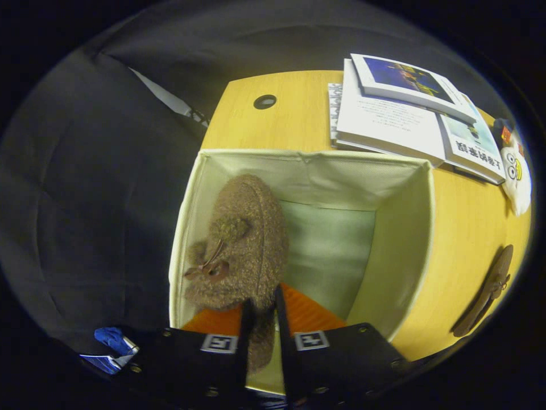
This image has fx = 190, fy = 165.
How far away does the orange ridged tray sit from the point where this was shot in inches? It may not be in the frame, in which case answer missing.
missing
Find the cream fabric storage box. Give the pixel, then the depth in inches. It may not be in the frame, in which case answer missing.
column 405, row 227, 5 inches
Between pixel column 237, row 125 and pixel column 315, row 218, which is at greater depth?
Pixel column 237, row 125.
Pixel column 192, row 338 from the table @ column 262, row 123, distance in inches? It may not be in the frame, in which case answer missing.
17 inches.
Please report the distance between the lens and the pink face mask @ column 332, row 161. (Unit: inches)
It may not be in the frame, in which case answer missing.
missing
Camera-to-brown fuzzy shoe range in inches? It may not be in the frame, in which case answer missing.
5 inches.
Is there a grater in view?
No.
